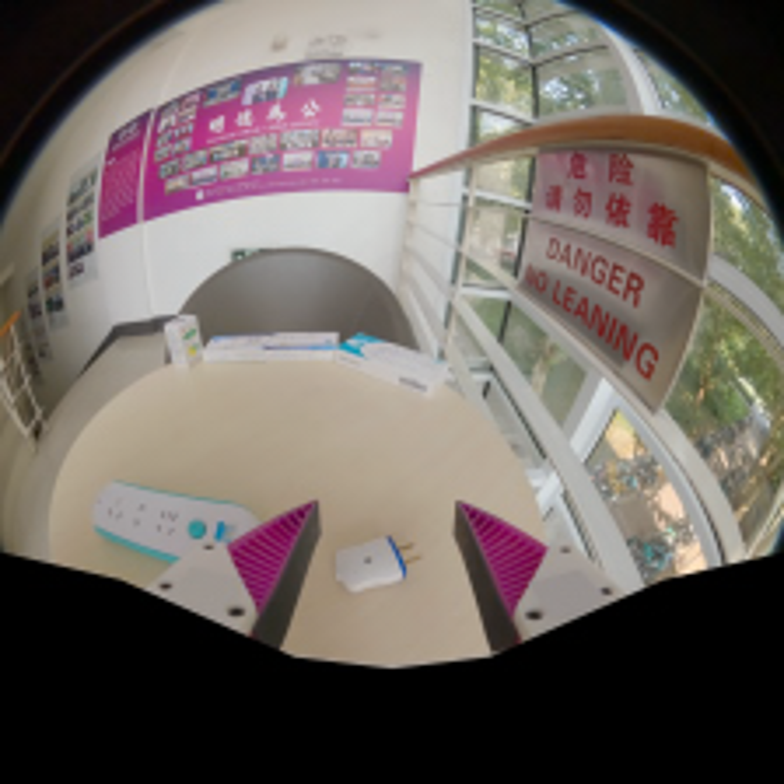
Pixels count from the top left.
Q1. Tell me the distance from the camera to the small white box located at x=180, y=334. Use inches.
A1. 15 in

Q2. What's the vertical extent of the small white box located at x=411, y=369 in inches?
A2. 1 in

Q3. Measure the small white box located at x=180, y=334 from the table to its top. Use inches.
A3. 3 in

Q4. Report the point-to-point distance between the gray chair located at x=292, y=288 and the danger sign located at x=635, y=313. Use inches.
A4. 39 in

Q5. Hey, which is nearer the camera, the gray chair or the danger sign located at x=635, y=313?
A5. the danger sign

